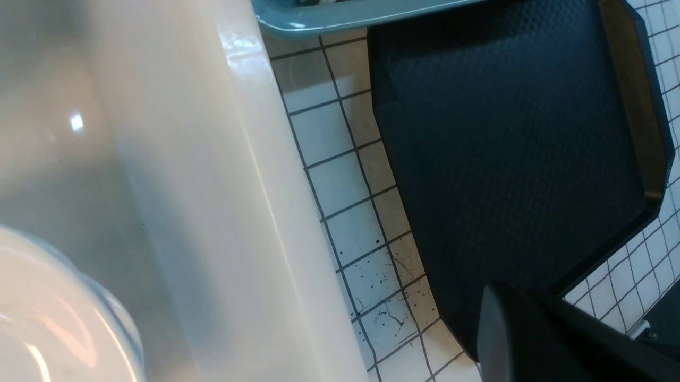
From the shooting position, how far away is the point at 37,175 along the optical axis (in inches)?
9.85

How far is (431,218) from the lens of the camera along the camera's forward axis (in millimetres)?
401

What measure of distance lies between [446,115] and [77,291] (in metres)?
0.332

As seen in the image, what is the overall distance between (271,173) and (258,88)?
0.093ft

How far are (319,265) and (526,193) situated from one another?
36.6 centimetres

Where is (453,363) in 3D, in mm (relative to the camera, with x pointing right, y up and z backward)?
(97, -144, -416)

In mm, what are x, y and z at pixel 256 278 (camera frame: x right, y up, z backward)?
(-33, -32, -185)

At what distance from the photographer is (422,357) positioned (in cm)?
39.6

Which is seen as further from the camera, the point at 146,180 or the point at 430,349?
the point at 430,349

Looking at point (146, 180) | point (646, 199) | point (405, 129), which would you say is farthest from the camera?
point (646, 199)

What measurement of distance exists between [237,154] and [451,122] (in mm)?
301

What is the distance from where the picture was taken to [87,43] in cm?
25.2

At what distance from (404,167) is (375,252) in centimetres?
7.1

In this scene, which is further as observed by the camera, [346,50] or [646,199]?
[646,199]

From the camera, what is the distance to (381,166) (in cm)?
38.3

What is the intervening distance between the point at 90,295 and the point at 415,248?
0.272 meters

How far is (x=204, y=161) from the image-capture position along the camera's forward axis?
0.186 meters

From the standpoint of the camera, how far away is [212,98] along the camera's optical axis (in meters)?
0.164

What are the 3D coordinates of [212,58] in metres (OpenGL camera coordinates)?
(-0.041, 0.044, -0.154)

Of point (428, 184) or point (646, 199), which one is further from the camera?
point (646, 199)

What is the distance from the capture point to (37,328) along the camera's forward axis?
0.176 m

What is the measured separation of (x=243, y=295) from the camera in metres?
0.201

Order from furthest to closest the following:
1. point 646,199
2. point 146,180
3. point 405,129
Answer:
point 646,199 > point 405,129 > point 146,180
